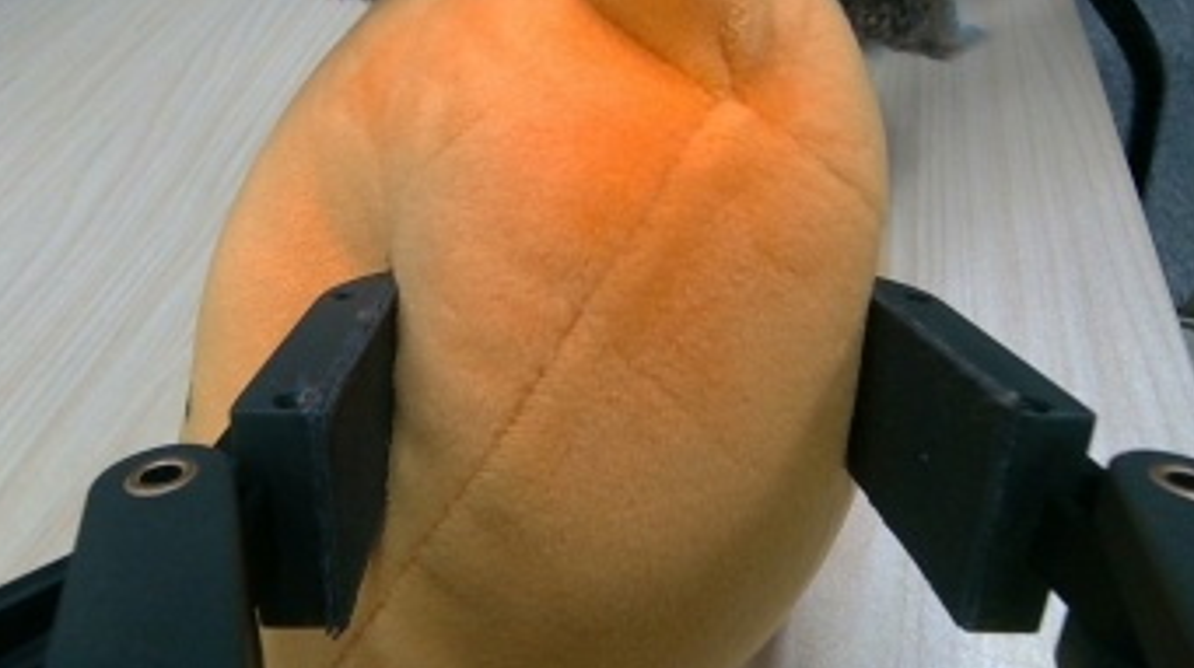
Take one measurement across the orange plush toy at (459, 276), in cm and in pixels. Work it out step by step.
Real size ≈ 8.5 cm
Edge pixels: (211, 276), (873, 276)
Size in the image = 873 - 211 = 662 px
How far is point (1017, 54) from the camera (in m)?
0.239
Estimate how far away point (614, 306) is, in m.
0.077
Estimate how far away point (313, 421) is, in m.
0.064
